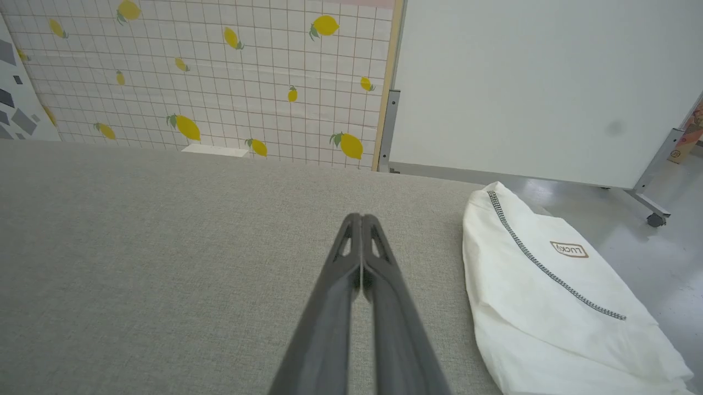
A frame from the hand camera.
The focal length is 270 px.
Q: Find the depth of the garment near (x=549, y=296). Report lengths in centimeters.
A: 24.7 cm
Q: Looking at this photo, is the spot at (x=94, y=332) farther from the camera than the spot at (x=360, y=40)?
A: no
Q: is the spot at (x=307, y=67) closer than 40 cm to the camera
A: no
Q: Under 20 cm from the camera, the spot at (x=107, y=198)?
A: no
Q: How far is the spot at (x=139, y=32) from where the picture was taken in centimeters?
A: 80.2 cm
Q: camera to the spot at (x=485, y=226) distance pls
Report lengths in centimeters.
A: 30.5 cm
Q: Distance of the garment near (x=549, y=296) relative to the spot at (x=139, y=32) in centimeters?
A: 116.9 cm
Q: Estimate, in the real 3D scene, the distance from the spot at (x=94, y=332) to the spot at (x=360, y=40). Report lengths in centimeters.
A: 83.5 cm
